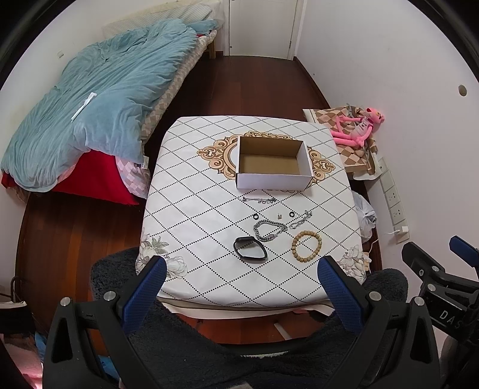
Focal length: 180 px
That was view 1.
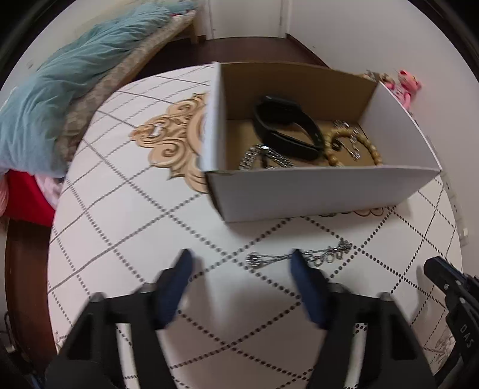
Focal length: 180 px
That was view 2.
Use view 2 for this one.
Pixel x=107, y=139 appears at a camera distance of 18.7 centimeters.
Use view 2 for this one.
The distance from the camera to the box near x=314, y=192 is 9.6 centimeters.
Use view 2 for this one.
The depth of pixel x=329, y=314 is 6.3 centimeters.
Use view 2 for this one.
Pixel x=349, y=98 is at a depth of 15.1 centimeters.
